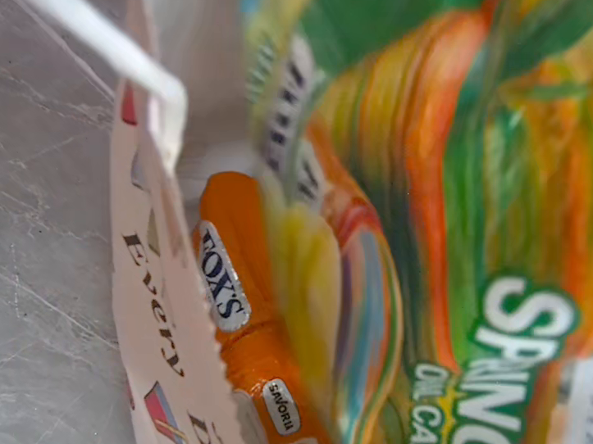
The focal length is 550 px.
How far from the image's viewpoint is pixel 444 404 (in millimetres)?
86

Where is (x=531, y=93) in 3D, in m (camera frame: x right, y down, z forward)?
(0.030, -0.015, 0.071)

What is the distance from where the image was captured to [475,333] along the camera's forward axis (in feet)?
0.26

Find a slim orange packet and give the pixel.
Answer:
[244, 325]

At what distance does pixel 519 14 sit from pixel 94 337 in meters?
0.30

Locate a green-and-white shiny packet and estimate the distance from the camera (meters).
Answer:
[517, 199], 0.072 meters

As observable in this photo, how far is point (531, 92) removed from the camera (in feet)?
0.23

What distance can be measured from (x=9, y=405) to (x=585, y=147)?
0.32 metres

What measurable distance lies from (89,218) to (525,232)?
0.32m

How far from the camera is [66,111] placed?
36.7 cm

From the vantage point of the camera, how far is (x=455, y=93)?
0.257ft

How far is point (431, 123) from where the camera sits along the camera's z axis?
8.0cm

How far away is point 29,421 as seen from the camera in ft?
0.98

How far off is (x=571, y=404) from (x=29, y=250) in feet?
1.06

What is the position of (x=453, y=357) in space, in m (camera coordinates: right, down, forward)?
(0.024, 0.020, 0.083)

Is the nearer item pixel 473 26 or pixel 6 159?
pixel 473 26

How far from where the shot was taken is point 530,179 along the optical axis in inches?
2.80
